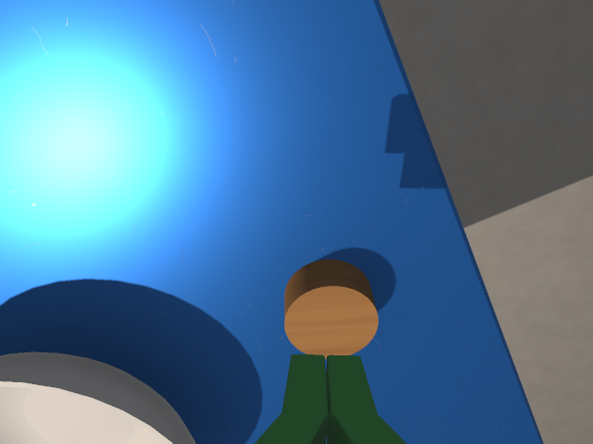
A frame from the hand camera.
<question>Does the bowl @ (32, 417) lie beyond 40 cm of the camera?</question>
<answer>No.</answer>
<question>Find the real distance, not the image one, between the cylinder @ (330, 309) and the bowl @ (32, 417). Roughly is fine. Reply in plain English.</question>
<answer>Straight-line distance, the cylinder @ (330, 309) to the bowl @ (32, 417): 19 cm.</answer>
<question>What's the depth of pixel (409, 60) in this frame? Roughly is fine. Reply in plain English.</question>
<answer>The image puts pixel (409, 60) at a depth of 105 cm.</answer>
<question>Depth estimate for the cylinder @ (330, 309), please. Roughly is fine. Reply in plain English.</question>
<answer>The cylinder @ (330, 309) sits 20 cm from the camera.</answer>
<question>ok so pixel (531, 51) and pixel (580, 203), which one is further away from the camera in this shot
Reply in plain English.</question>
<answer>When pixel (531, 51) and pixel (580, 203) are compared by camera distance, the farther is pixel (580, 203).</answer>
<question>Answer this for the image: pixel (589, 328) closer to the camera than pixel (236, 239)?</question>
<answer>No.</answer>
